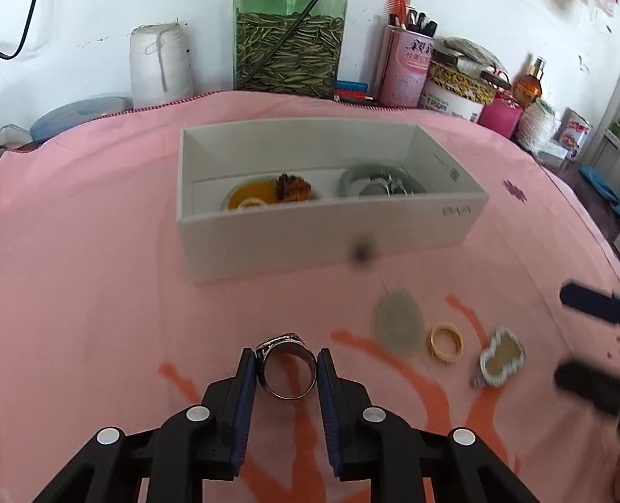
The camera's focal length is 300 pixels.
Would the spot at (217, 302) be more than 8 centimetres from the camera in this shot?
Yes.
Compute the depth of the spot at (307, 50) in camera coordinates. In centimeters, please. Reply in plain English.
The spot at (307, 50) is at a depth of 25.7 centimetres.
What's the depth of the spot at (321, 173) in this frame? In centimeters, please. Reply in plain English.
The spot at (321, 173) sits 22.9 centimetres from the camera.
Need depth of the spot at (238, 109) from the camera. In centimeters, please. Reply in plain English.
The camera depth at the spot at (238, 109) is 24.3 centimetres.
Depth estimate for the spot at (116, 151), please. In centimeters, please. Reply in plain English.
Relative to the camera, the spot at (116, 151) sits at a depth of 21.8 centimetres.
Tell me how far into the scene the spot at (170, 424) sits, measured from the camera. In centimeters, please. Reply in plain English.
From the look of it, the spot at (170, 424) is 6.5 centimetres from the camera.
Can you tell how far the spot at (267, 122) is from the camera? In centimeters, please. Reply in plain English.
Relative to the camera, the spot at (267, 122) sits at a depth of 18.9 centimetres.
